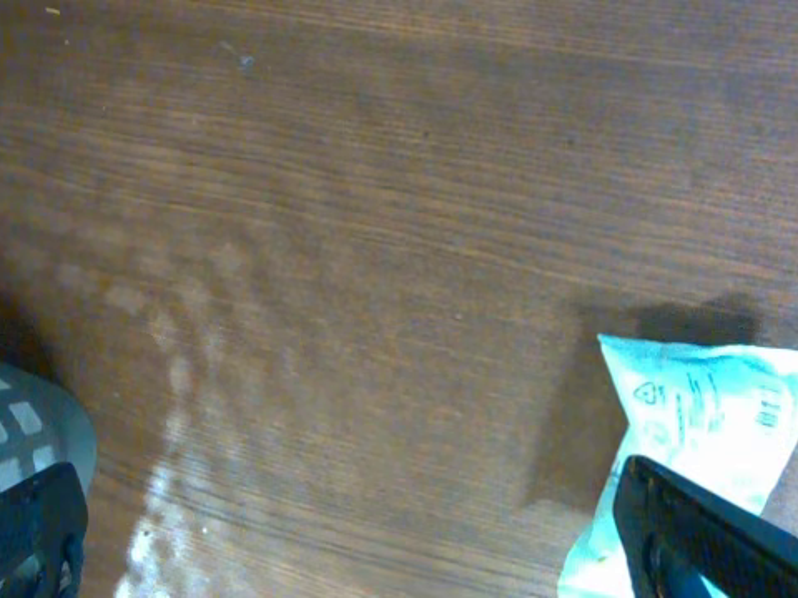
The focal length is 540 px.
To grasp the white pouch at (720, 401), the jaws have to slide right.
